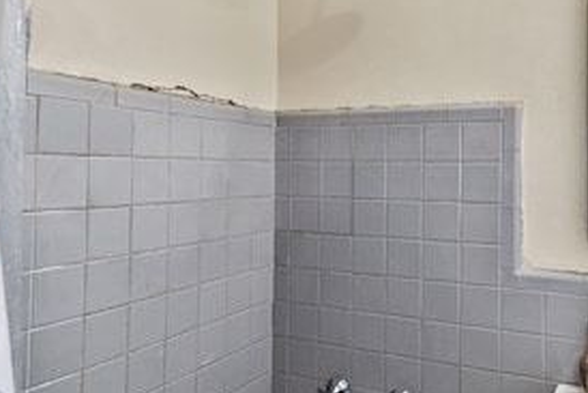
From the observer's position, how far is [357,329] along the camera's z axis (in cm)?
146

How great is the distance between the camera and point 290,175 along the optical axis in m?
1.59

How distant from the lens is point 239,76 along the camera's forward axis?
150 centimetres

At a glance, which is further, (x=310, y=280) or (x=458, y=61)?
(x=310, y=280)

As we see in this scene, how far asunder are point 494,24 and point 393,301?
76 cm

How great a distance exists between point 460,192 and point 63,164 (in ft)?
2.87

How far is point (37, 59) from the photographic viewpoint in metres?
1.06

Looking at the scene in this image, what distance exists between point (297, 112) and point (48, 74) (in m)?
0.68

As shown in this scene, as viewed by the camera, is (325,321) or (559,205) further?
(325,321)

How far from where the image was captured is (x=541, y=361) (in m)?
1.19

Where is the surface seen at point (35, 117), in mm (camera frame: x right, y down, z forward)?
(-450, -147, 1055)

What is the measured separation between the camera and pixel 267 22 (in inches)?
62.1

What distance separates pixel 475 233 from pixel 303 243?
0.51m

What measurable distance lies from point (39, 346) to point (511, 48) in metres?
1.18

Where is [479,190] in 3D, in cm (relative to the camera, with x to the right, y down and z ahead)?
(47, -2, 127)

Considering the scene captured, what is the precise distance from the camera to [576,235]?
3.82ft

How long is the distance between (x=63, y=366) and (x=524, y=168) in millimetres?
1065

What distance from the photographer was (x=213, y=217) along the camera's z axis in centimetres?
141

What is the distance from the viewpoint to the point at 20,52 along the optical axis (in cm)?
59

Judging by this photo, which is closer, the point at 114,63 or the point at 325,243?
the point at 114,63

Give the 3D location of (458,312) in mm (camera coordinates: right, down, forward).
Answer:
(424, 293, 1306)
